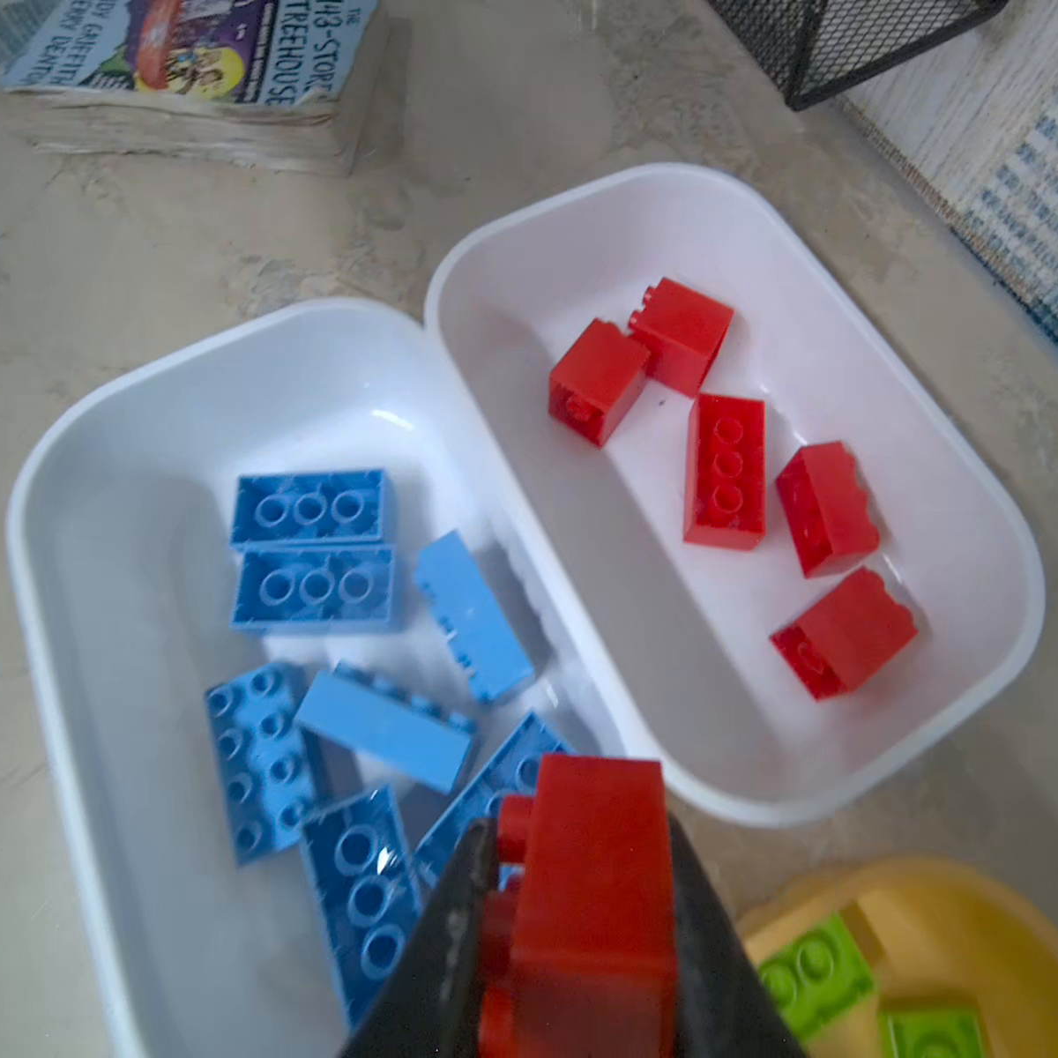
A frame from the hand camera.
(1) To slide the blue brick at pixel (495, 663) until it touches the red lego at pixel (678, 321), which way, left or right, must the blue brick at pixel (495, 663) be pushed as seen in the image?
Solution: right
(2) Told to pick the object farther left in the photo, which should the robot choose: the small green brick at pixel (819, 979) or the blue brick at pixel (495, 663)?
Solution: the blue brick
